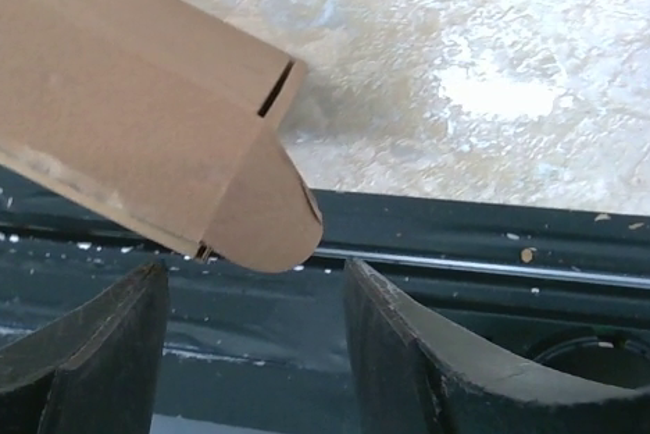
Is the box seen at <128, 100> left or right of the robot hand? Left.
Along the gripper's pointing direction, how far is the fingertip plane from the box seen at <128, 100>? 1.7 in.
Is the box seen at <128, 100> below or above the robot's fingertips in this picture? Above.
